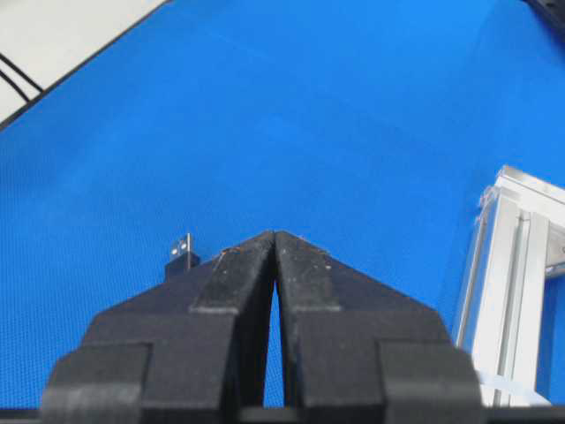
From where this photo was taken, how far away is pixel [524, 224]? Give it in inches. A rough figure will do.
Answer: 12in.
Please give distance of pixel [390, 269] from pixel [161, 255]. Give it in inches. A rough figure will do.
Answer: 5in.
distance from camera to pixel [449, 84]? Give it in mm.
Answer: 422mm.
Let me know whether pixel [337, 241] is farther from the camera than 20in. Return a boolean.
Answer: False
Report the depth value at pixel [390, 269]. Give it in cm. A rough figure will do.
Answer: 30cm.
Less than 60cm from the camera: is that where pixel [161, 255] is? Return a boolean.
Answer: True
